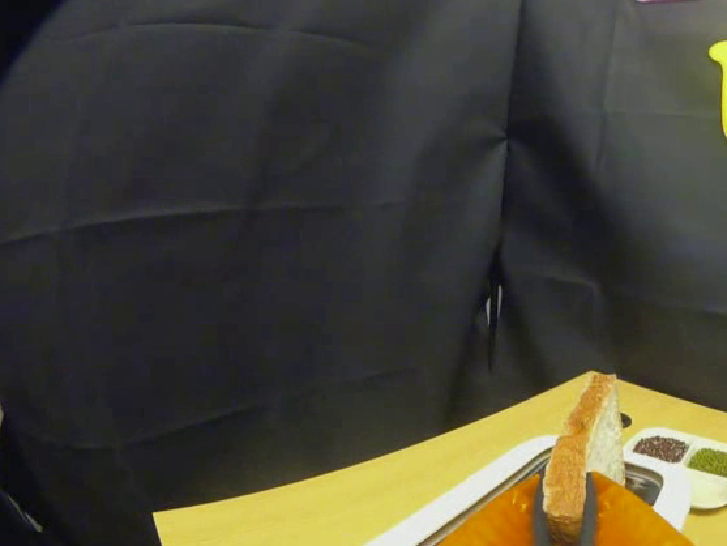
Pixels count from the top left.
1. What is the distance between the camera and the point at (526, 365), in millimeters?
~957 millimeters.
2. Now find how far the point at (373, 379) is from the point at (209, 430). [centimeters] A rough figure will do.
~39 centimeters.
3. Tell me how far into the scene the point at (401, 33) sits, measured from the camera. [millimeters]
~844 millimeters.
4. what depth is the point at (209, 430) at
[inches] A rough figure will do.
~30 inches.
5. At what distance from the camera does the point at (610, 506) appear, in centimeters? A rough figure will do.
~9 centimeters.
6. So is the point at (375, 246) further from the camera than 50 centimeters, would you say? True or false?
True.
